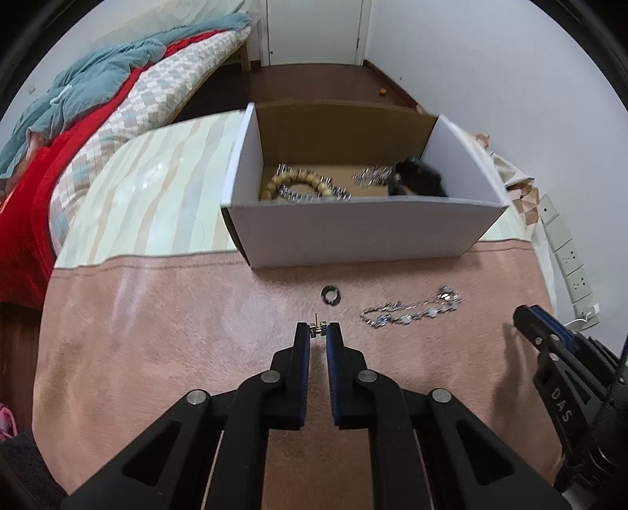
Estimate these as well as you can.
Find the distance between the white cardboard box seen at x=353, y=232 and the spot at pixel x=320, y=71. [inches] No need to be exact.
79 in
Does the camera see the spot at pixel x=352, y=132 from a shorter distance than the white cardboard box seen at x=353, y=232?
no
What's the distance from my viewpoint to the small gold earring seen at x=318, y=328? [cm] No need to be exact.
14 cm
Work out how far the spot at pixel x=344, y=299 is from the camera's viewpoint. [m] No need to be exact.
0.16 m
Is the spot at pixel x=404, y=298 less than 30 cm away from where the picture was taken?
yes
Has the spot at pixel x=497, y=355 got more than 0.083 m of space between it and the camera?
yes
